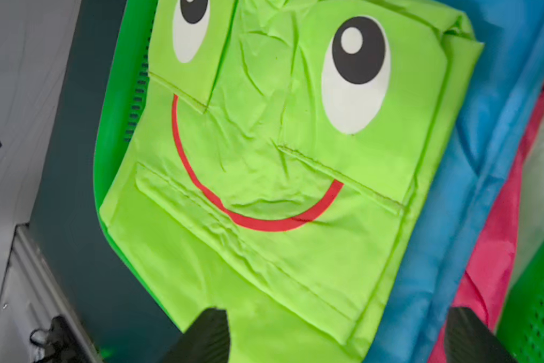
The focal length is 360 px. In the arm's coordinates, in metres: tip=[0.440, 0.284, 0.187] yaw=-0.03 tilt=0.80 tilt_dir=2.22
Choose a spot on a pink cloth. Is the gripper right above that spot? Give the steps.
Pink cloth: pixel (489, 268)
Spot straight below the gripper: (423, 271)
Error right in the picture ~ 0.024 m
Error up in the picture ~ -0.001 m
Picture right, in the arm's axes = (cos(yaw), sin(yaw)) = (cos(-0.03), sin(-0.03)) = (1.000, -0.030)
Picture up, in the arm's axes = (-sin(yaw), cos(yaw)) = (0.030, 1.000)
Move = error right * picture right + error up * picture up = 0.024 * (1.000, -0.030) + (-0.001) * (0.030, 1.000) = (0.024, -0.002) m
Goal = tip + move = (0.440, 0.284) + (0.024, -0.002) = (0.464, 0.282) m
Length of the move = sqrt(0.024**2 + (-0.002)**2) = 0.024 m
Lined up (within 0.02 m)? 0.024 >= 0.02, so no
